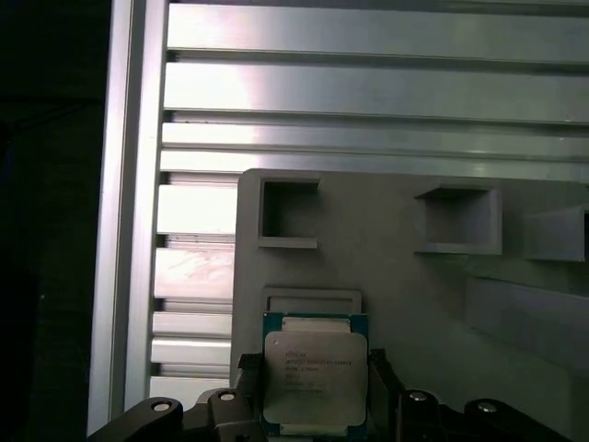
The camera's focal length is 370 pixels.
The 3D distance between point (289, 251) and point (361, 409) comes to 0.098 metres.
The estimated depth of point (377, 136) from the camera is 0.233 metres.
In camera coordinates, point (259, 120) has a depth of 0.234 metres.
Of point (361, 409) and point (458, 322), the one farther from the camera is point (458, 322).
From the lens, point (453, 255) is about 0.221 metres away.
